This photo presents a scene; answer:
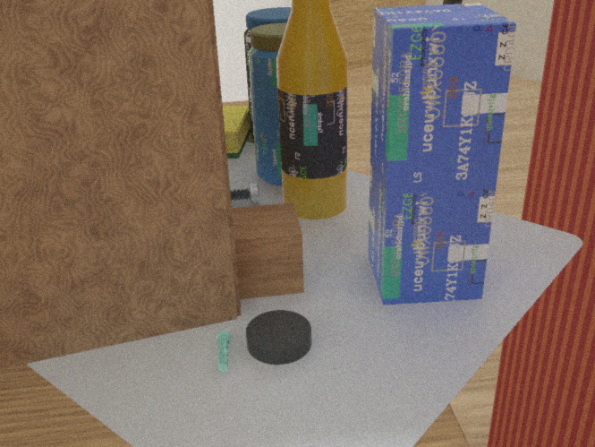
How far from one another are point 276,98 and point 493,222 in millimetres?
226

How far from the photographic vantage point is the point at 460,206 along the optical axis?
16.70 inches

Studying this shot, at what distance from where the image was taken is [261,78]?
0.592 metres

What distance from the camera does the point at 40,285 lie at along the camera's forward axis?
39.4 centimetres

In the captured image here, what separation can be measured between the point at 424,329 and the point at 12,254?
0.266 metres

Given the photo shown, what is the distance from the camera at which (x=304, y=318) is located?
42.9 centimetres

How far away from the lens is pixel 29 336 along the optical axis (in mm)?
407

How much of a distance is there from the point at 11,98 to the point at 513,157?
259.5cm

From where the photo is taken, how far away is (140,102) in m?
0.363

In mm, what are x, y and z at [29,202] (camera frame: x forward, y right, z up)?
(369, -154, 12)

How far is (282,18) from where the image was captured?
0.671 meters

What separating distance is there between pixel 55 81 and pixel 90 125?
0.030 metres

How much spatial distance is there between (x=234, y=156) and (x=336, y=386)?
1.236 ft

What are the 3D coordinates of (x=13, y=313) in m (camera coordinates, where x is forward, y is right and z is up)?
(0.397, -0.175, -0.056)

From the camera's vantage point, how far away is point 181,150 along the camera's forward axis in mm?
383

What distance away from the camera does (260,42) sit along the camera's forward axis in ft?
1.900

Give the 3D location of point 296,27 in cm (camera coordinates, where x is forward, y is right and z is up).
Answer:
(51.2, -0.1, 15.7)
